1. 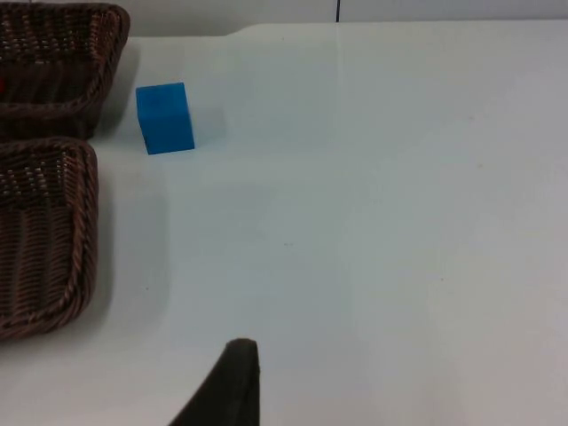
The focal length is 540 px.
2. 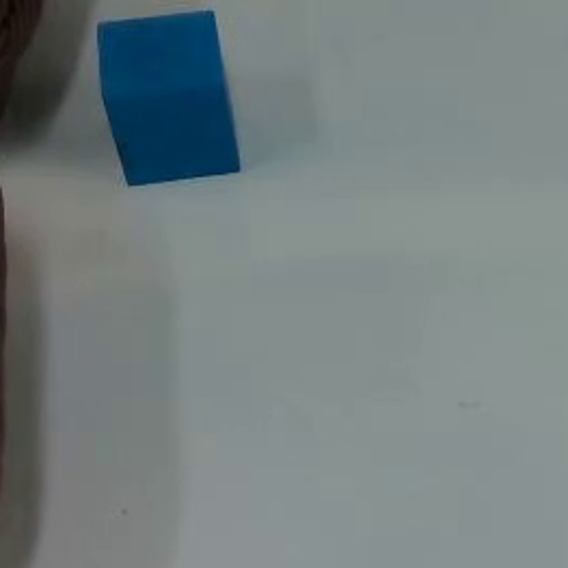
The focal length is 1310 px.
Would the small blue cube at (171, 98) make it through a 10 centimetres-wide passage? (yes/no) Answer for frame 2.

Yes.

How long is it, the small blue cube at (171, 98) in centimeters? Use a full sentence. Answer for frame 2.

Measured end to end, the small blue cube at (171, 98) is approximately 6.8 centimetres.

